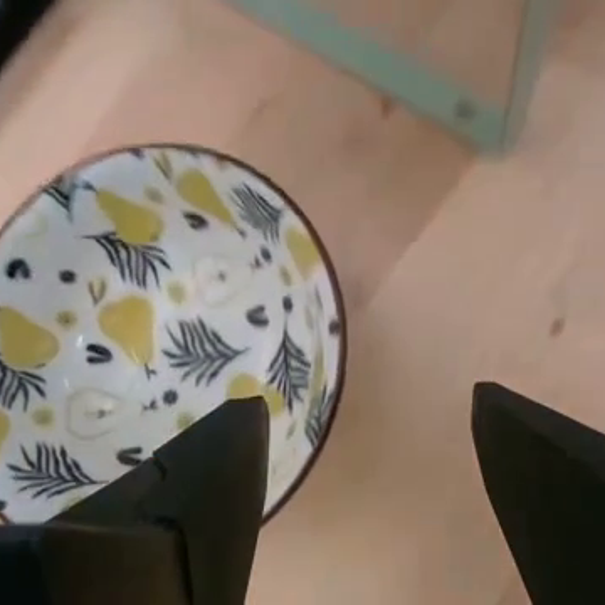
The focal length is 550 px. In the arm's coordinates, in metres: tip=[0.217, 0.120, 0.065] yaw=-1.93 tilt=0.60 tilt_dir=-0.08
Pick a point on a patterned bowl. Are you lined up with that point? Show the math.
Patterned bowl: at (152, 310)
Going straight down, the gripper lands at: (389, 415)
Error right in the image ≈ -0.080 m
Error up in the image ≈ 0.036 m
Image right, in the arm's axes = (cos(yaw), sin(yaw)) = (cos(-1.93), sin(-1.93)) = (-0.352, -0.936)
Image up, in the arm's axes = (-sin(yaw), cos(yaw)) = (0.936, -0.352)
Move = error right × image right + error up × image up = -0.080 × (-0.352, -0.936) + 0.036 × (0.936, -0.352) = (0.062, 0.062) m
Target = tip + move = (0.217, 0.120) + (0.062, 0.062) = (0.279, 0.182) m
Length of the move = √(0.062² + 0.062²) = 0.088 m
Lined up (within 0.02 m)? 0.088 ≥ 0.02, so no
